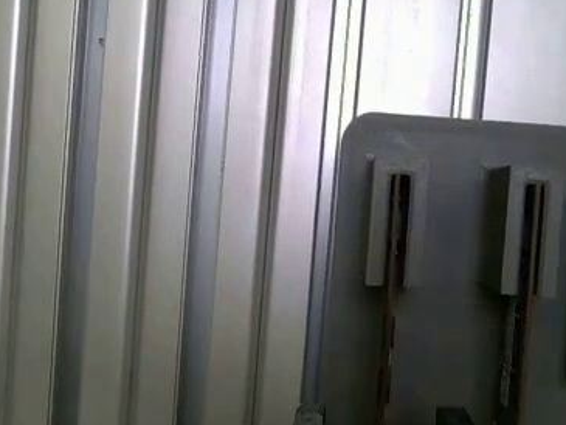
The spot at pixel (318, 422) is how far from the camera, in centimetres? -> 14.1 centimetres
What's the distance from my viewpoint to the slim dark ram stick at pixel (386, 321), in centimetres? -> 17.7 centimetres
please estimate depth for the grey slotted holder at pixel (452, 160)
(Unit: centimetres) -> 17.8 centimetres
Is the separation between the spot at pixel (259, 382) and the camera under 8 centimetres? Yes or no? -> No
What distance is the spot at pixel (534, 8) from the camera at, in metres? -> 0.184 metres
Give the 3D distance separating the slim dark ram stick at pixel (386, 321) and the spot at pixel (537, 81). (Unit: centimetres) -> 8.7 centimetres
